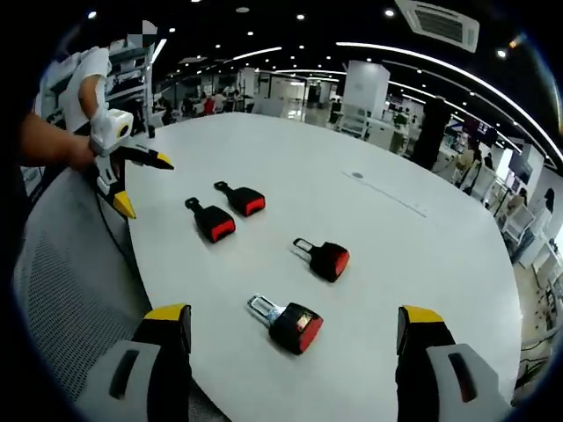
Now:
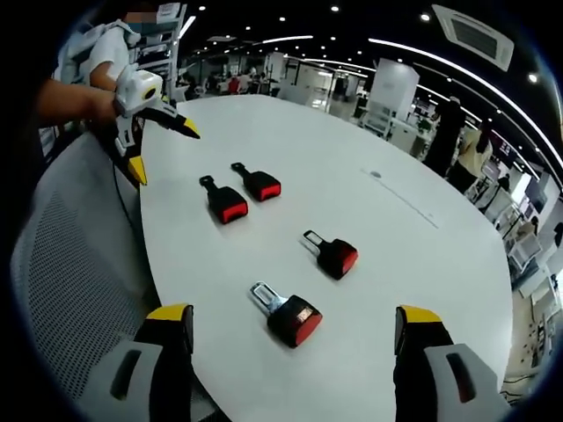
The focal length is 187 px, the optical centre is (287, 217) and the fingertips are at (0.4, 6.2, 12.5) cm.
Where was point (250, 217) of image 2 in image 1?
[238, 233]
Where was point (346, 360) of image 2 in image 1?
[351, 362]
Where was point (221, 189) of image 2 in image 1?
[206, 209]
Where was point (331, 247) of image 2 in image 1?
[321, 251]
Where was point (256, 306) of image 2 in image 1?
[255, 318]
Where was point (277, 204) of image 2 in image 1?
[264, 217]
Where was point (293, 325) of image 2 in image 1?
[295, 332]
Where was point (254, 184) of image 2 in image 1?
[239, 200]
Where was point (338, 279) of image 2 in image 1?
[332, 281]
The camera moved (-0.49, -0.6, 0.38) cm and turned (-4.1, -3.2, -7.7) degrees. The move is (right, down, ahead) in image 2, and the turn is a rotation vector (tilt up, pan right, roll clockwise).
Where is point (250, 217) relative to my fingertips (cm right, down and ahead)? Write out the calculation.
Match in image 1: (238, 233)
Lens distortion: small
Corrected for the turn = (238, 233) rotated by (4.1, 3.2, 7.7) degrees = (248, 214)
Shift in y = 214 - 217 = -3 px, too small to triangulate
Depth by eye ~ 32.9 cm
Right of the camera = (x - centre x) * depth / focal length = (250 - 287) * 32.9 / 187 = -6.5 cm
Down from the camera = (y - centre y) * depth / focal length = (217 - 217) * 32.9 / 187 = 0.0 cm
Offset = (right, down, depth) - fingertips = (-6.5, 0.0, 32.9) - (0.4, 6.2, 12.5) = (-6.9, -6.2, 20.4) cm
Between the fingers? no
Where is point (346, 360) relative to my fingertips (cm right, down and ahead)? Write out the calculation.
Match in image 1: (351, 362)
Lens distortion: too large to triangulate
Depth by eye ~ 17.8 cm
Right of the camera ~ 7.5 cm
Down from the camera ~ 18.2 cm
Offset = (right, down, depth) - fingertips = (7.5, 18.2, 17.8) - (0.4, 6.2, 12.5) = (7.1, 12.0, 5.3) cm
Between the fingers? no
